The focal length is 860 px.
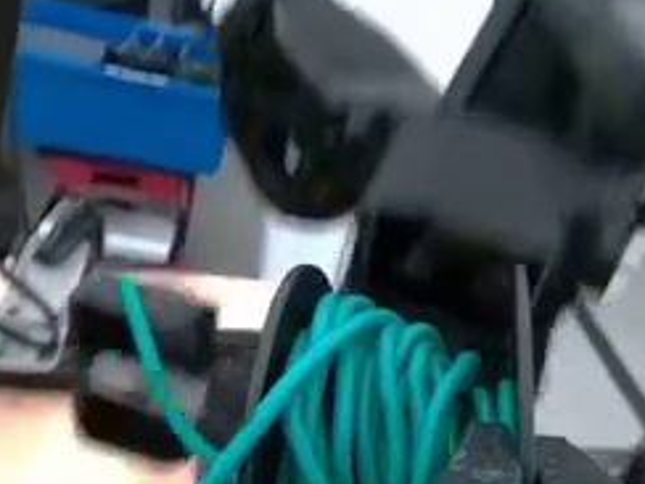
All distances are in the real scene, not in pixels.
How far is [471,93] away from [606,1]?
0.047 meters

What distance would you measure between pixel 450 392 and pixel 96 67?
197.4cm

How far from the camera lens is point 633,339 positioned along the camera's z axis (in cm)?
239.9

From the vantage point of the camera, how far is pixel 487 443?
3.84 inches

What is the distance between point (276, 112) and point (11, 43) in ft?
0.890

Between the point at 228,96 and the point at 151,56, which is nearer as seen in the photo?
the point at 228,96

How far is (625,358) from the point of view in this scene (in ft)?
7.540

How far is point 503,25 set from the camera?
251 millimetres

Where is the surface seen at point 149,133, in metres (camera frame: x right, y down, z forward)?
(-0.382, -0.240, 2.043)

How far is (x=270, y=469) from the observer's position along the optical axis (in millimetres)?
123

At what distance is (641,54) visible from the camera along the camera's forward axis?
222 mm

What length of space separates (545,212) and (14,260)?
0.615 metres

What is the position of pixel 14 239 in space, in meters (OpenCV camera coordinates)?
(-0.202, 0.000, 0.604)

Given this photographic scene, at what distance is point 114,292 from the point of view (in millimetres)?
231

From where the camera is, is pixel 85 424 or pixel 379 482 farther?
pixel 85 424

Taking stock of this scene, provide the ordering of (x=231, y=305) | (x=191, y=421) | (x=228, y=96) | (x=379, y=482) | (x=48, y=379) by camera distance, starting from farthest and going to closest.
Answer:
(x=231, y=305), (x=48, y=379), (x=228, y=96), (x=191, y=421), (x=379, y=482)

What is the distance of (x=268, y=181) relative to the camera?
31.2 cm
